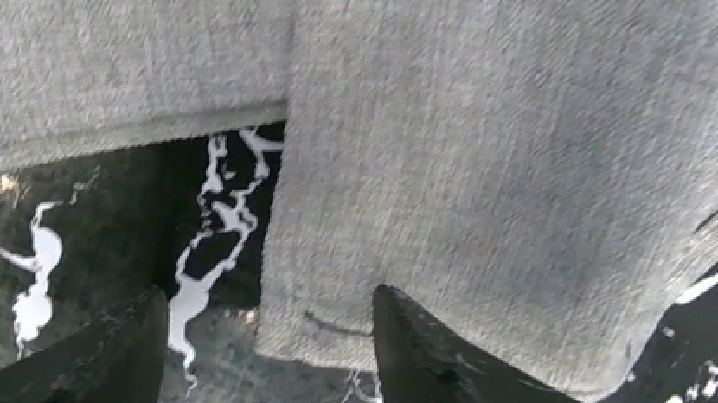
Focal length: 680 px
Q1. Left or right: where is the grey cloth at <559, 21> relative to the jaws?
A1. Right.

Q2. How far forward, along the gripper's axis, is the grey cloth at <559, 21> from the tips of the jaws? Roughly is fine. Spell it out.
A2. Thirty-three millimetres.

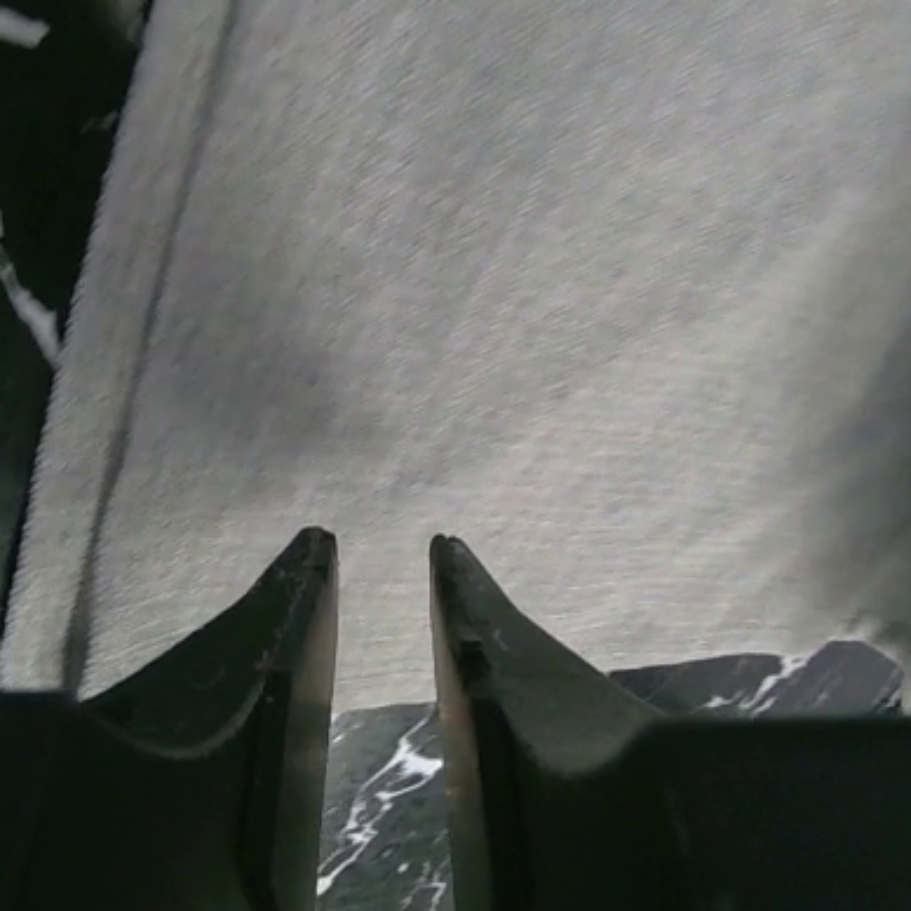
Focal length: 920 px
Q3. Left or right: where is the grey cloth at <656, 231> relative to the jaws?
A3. Right.

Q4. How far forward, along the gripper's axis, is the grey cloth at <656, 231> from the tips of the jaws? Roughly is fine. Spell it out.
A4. Fifty-four millimetres.

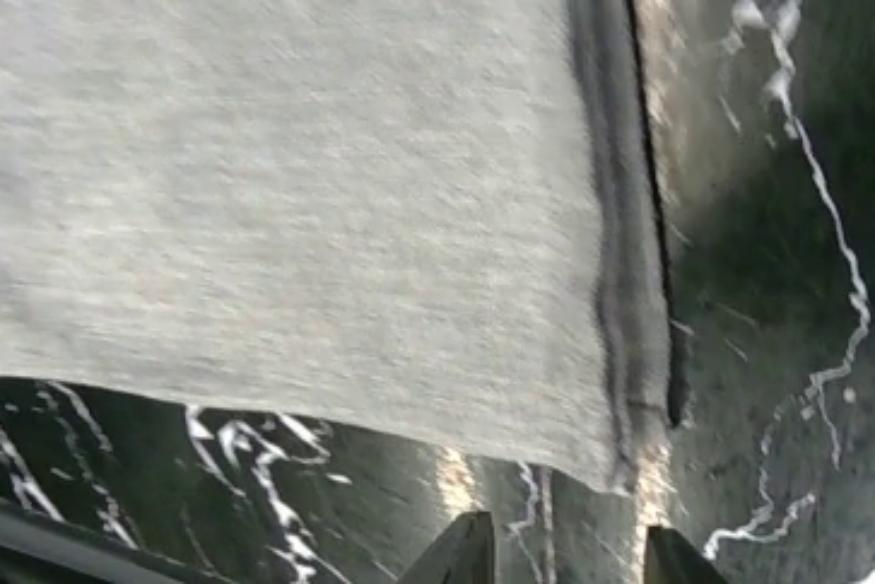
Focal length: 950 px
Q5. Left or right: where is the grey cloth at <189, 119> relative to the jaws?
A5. Left.

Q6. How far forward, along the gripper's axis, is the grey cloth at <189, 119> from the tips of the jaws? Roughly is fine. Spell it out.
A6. Eighty-three millimetres.

